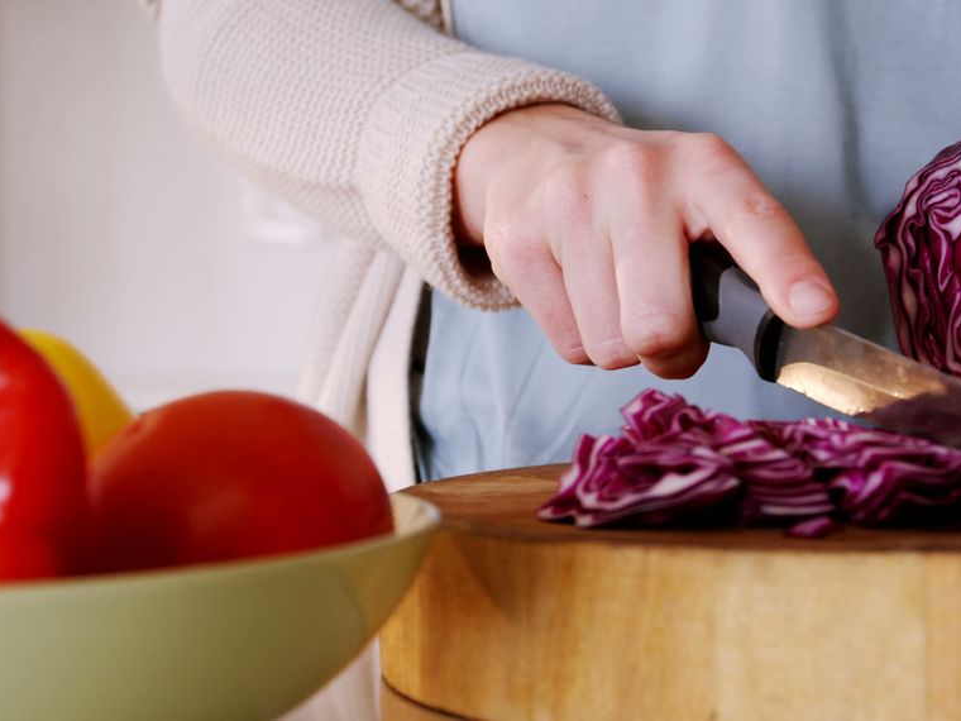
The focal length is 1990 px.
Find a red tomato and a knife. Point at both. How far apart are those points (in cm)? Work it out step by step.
Red tomato: pixel (232, 483), depth ≈ 53.0 cm
Knife: pixel (850, 367), depth ≈ 64.9 cm
Gap across the image ≈ 17.8 cm
Depth gap = 64.9 - 53.0 = 11.9 cm
Total distance = √(gap across the image² + depth gap²) = √(17.8² + 11.9²) = 21.4 cm
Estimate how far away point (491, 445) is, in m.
0.93
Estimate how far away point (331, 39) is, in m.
0.86
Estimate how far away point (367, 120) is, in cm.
83.0
